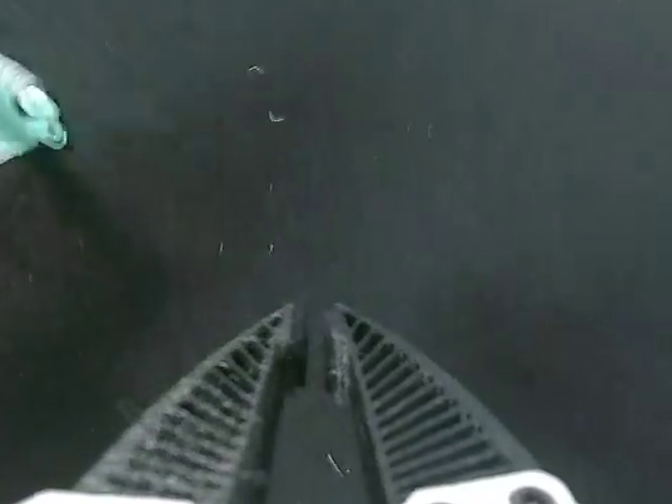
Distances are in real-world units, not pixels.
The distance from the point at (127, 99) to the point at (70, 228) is 7.0 cm.
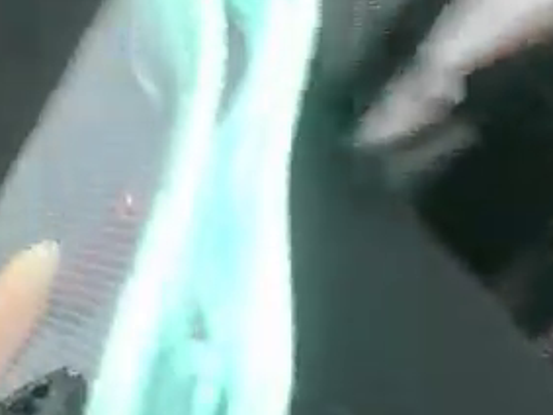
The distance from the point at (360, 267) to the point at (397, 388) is 7.6 cm.
